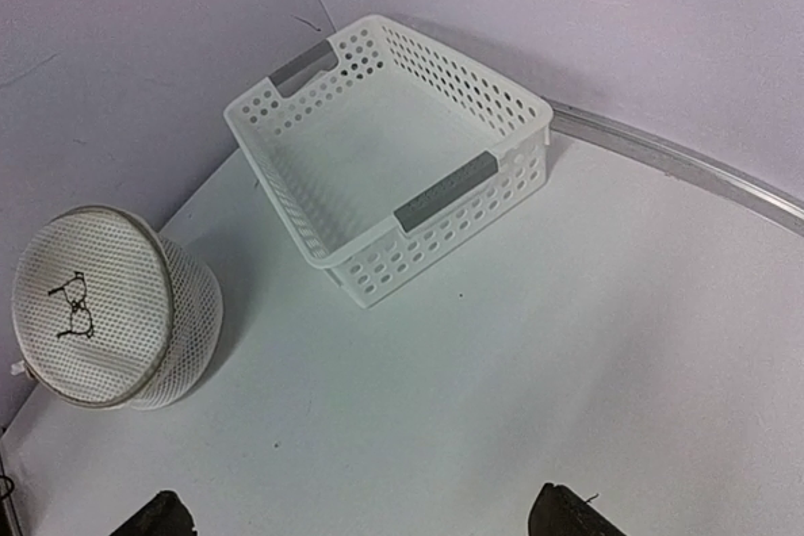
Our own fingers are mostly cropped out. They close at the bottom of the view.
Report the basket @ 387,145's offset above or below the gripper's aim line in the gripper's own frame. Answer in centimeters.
1.3 centimeters up.
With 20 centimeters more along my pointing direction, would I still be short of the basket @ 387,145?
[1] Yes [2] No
1
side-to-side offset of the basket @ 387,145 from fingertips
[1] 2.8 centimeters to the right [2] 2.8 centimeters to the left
1
